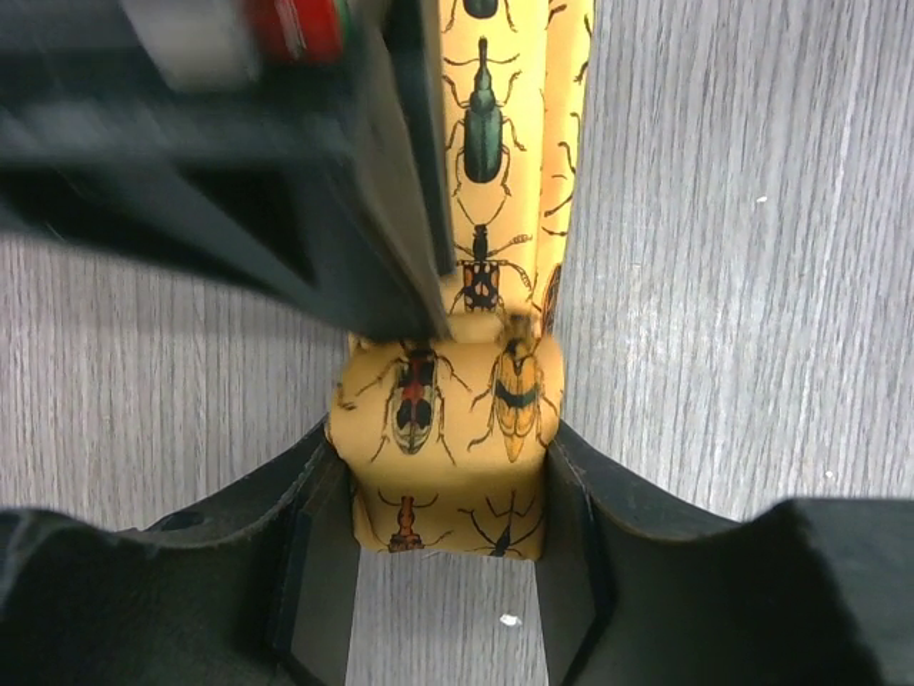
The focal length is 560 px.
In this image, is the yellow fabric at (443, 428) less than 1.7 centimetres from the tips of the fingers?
No.

